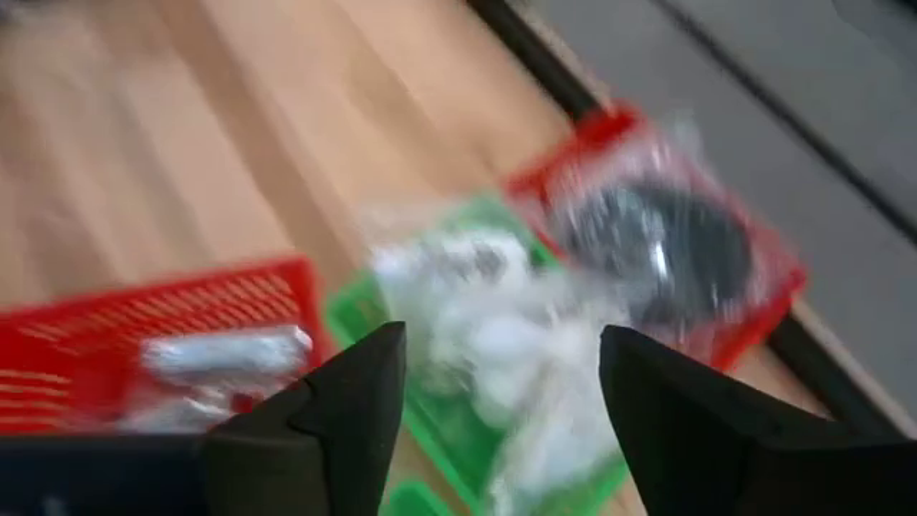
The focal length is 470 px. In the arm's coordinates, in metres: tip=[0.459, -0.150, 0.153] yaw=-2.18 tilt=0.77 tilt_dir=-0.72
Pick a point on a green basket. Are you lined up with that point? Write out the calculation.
Green basket: pixel (460, 443)
Spot straight below the gripper: (452, 401)
Error right in the picture ≈ 0.004 m
Error up in the picture ≈ -0.019 m
Picture right, in the arm's axes = (cos(yaw), sin(yaw)) = (cos(-2.18), sin(-2.18)) = (-0.572, -0.820)
Picture up, in the arm's axes = (-sin(yaw), cos(yaw)) = (0.820, -0.572)
Move = error right × picture right + error up × picture up = 0.004 × (-0.572, -0.820) + (-0.019) × (0.820, -0.572) = (-0.018, 0.008) m
Goal = tip + move = (0.459, -0.150) + (-0.018, 0.008) = (0.441, -0.142) m
Length of the move = √((-0.018)² + 0.008²) = 0.01970 m
Lined up (within 0.02 m)? 0.01970 < 0.02, so yes
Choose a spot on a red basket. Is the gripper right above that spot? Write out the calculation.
Red basket: pixel (72, 338)
Spot straight below the gripper: (452, 401)
Error right in the picture ≈ -0.189 m
Error up in the picture ≈ 0.027 m
Picture right, in the arm's axes = (cos(yaw), sin(yaw)) = (cos(-2.18), sin(-2.18)) = (-0.572, -0.820)
Picture up, in the arm's axes = (-sin(yaw), cos(yaw)) = (0.820, -0.572)
Move = error right × picture right + error up × picture up = -0.189 × (-0.572, -0.820) + 0.027 × (0.820, -0.572) = (0.130, 0.140) m
Goal = tip + move = (0.459, -0.150) + (0.130, 0.140) = (0.589, -0.010) m
Length of the move = √(0.130² + 0.140²) = 0.191 m
Lined up (within 0.02 m)? 0.191 ≥ 0.02, so no
